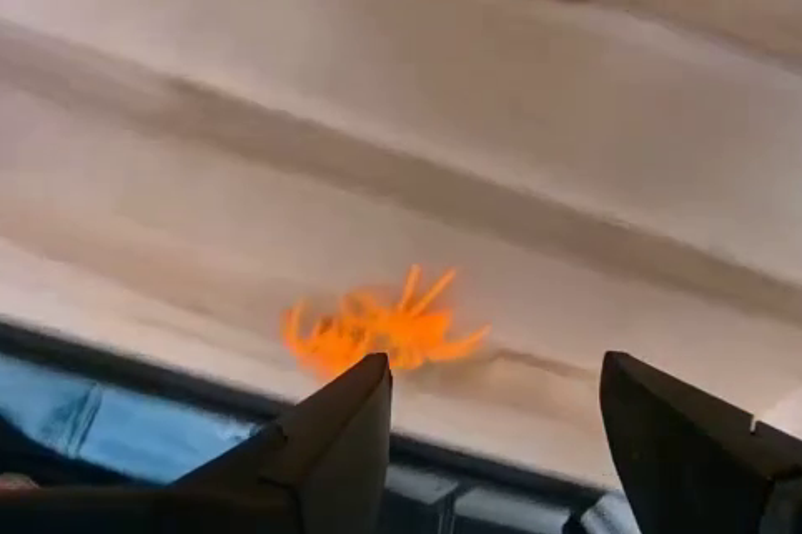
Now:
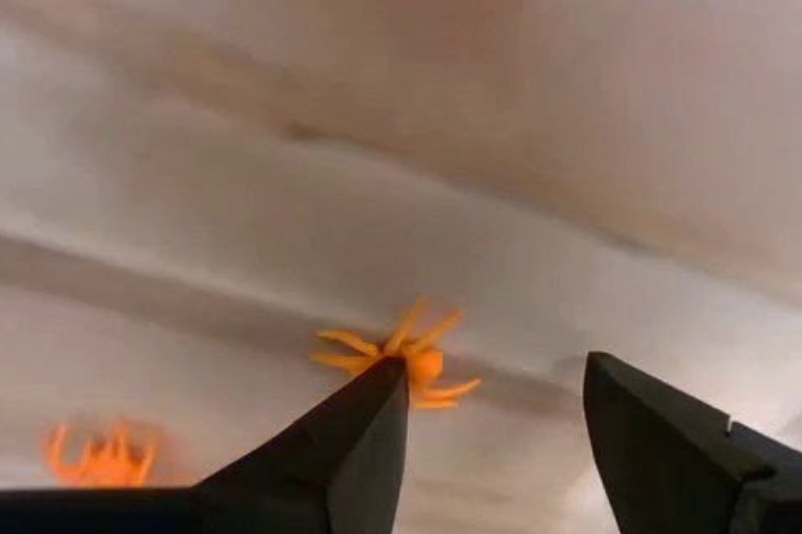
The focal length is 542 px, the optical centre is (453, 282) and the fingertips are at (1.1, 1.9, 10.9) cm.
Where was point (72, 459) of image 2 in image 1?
[301, 338]
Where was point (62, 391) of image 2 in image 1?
[305, 269]
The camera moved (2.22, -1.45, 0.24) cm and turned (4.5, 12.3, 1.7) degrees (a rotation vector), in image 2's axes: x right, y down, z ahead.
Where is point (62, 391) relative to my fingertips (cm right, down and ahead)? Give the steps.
Match in image 1: (305, 269)
Lens distortion: small
Without the rotation = (305, 269) rotated by (-4.5, -12.3, -1.7) degrees = (170, 319)
Shift in x = 170 - 62 = 108 px
Pixels from centre = 170 - 453 = -283 px
Depth = (focal length × move right - pixels from centre × move ahead) / shift = (542 × 2.22 - (-283) × 0.24) / 108 = (1203.24 - (-67.92)) / 108 = 1271.16 / 108 = 11.8 cm
Right of the camera = (x - centre x) × depth / focal length = (62 - 453) × 11.8 / 542 = -8.5 cm
Down from the camera = (y - centre y) × depth / focal length = (391 - 282) × 11.8 / 542 = 2.4 cm
From the fingertips = (right, down, depth) - fingertips = (-8.5, 2.4, 11.8) - (1.1, 1.9, 10.9) = (-9.6, 0.5, 0.9) cm
Would the fingertips close on that exact spot? no
